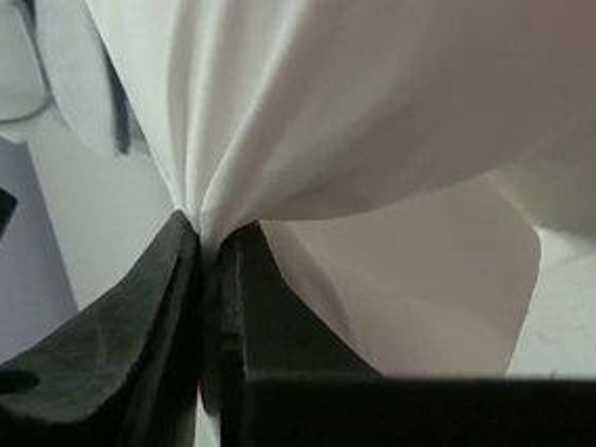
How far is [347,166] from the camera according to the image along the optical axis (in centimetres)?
12.2

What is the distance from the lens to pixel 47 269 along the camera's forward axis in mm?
731

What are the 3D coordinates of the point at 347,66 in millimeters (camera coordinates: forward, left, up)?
(114, -7, 22)

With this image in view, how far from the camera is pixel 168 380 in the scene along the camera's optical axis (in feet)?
0.255

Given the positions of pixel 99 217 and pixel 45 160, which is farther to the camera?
pixel 45 160

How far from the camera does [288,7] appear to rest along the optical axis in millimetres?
112

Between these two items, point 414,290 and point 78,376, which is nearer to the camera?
point 78,376

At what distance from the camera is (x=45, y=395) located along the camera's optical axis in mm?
71

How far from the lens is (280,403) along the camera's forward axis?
3.5cm

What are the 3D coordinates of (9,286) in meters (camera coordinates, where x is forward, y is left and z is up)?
(0.717, 0.253, -0.055)

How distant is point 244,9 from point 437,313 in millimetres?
76

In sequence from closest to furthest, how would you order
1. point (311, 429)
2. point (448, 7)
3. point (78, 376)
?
point (311, 429) < point (78, 376) < point (448, 7)

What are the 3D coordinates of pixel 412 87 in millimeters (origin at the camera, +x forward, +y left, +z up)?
(116, -16, 19)

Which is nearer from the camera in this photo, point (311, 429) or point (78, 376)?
point (311, 429)

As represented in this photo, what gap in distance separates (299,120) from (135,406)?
0.191ft

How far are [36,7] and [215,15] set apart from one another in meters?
0.382

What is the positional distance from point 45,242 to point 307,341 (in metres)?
0.680

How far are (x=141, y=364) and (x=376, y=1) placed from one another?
60mm

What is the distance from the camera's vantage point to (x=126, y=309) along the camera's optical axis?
98 mm

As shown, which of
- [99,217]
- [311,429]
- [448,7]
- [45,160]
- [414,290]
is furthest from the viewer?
[45,160]

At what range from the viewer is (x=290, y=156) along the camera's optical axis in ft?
0.383

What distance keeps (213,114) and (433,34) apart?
3.3 centimetres

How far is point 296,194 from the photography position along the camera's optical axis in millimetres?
122
